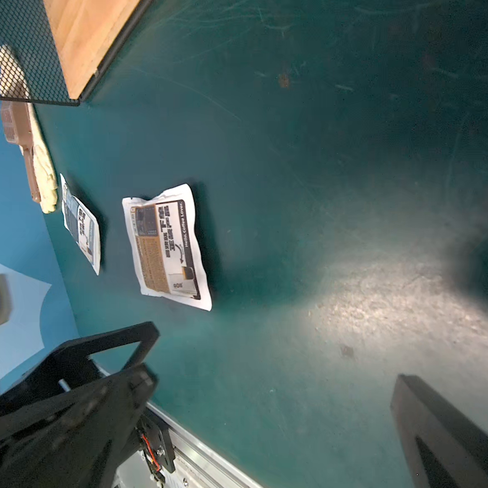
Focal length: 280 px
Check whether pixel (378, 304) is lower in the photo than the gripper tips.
No.
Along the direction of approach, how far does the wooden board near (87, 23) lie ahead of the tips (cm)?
24.2 cm.
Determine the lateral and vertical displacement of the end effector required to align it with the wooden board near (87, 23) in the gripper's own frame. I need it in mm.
156 mm to the left, 137 mm up.
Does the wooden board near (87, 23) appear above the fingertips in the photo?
Yes.
